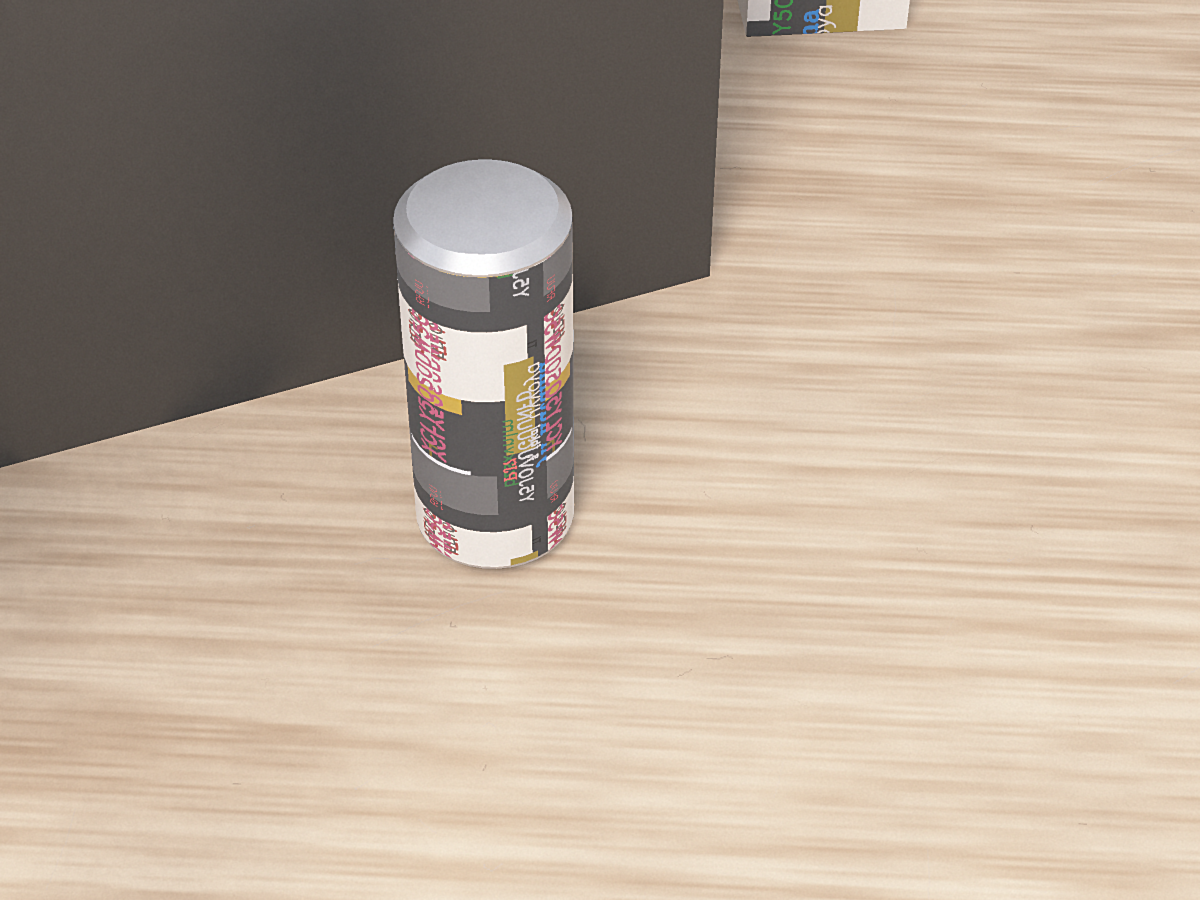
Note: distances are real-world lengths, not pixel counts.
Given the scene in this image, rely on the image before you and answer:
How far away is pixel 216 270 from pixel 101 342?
0.046 meters

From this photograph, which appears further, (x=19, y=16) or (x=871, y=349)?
(x=871, y=349)

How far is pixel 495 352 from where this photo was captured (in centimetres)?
66.5

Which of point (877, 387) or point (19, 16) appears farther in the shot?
point (877, 387)

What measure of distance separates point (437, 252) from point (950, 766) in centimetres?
22.0

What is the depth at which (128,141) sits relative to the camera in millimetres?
701

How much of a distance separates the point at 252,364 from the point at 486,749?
179 mm

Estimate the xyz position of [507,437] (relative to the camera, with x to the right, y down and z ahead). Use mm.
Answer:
(-29, -4, 690)

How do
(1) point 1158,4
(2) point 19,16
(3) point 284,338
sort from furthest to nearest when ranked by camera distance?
(1) point 1158,4
(3) point 284,338
(2) point 19,16

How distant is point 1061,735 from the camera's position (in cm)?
68.9

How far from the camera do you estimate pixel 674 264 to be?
0.832m

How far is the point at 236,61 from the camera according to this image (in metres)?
0.697

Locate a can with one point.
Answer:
(488, 359)

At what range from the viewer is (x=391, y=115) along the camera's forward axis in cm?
73.5

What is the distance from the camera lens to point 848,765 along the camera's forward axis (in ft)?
2.233

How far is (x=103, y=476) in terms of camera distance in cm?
76.7

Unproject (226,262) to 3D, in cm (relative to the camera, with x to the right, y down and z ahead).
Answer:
(-12.5, -6.3, 74.9)

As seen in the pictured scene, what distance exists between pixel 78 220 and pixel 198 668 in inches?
5.83
